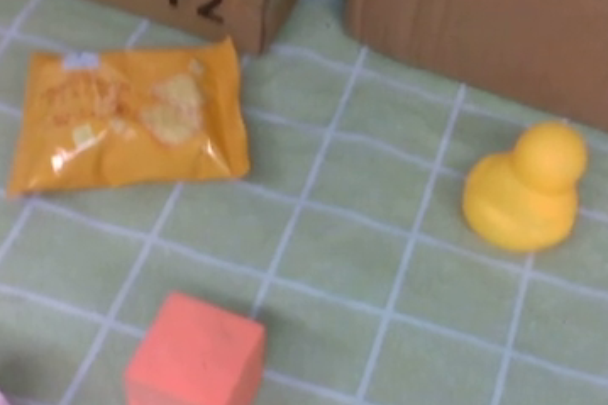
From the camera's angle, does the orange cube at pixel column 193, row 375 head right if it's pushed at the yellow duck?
yes
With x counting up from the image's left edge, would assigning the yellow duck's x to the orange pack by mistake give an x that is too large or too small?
too large
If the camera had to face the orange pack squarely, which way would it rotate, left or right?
left
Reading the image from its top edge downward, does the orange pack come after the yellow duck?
no
